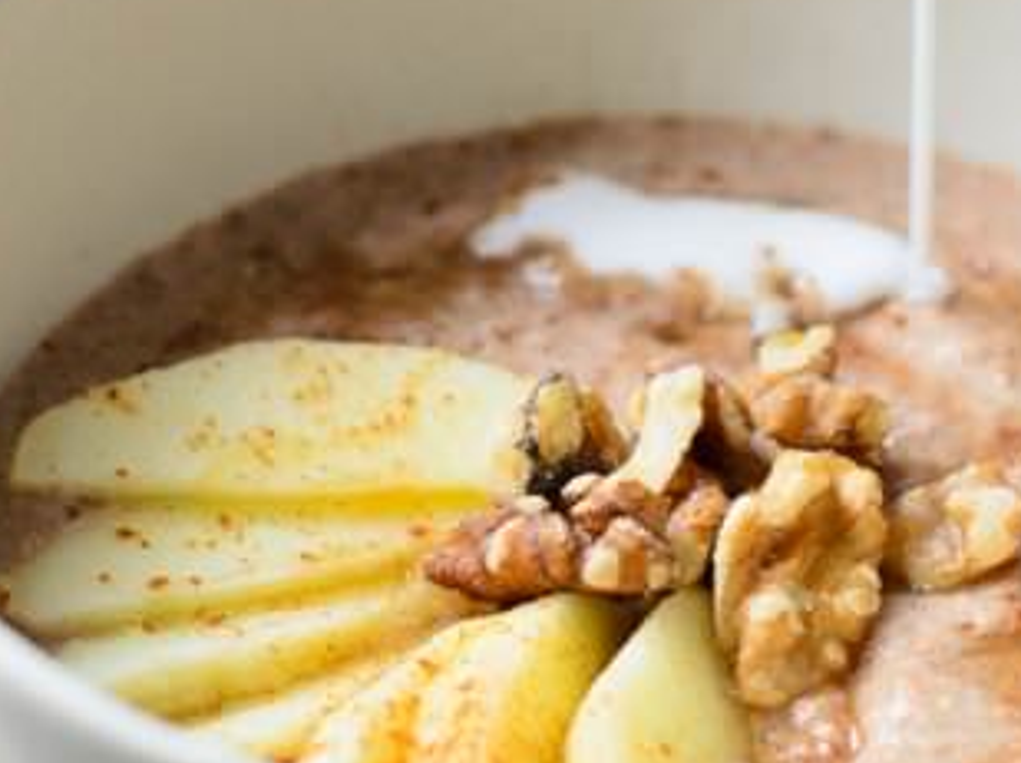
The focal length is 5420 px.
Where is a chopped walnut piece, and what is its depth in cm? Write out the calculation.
Pixel: (596, 500)
Opposite edges: (444, 586), (702, 421)
Apparent size = sqrt((702 - 444)^2 + (586 - 421)^2) = 306 px
Actual size: about 3.0 cm
Distance = focal length * actual size / apparent size = 5420 * 3.0 / 306 = 53.1 cm
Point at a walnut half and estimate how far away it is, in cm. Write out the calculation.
Pixel: (797, 576)
Opposite edges: (764, 705), (831, 454)
Apparent size = sqrt((831 - 764)^2 + (705 - 454)^2) = 260 px
Actual size: about 2.5 cm
Distance = focal length * actual size / apparent size = 5420 * 2.5 / 260 = 52.1 cm
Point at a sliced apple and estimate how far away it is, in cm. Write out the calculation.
Pixel: (289, 427)
Opposite edges: (18, 447), (520, 407)
Apparent size = sqrt((520 - 18)^2 + (447 - 407)^2) = 504 px
Actual size: about 5.2 cm
Distance = focal length * actual size / apparent size = 5420 * 5.2 / 504 = 55.9 cm
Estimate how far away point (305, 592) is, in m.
0.532
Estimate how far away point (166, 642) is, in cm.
52.7
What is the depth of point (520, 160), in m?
0.615
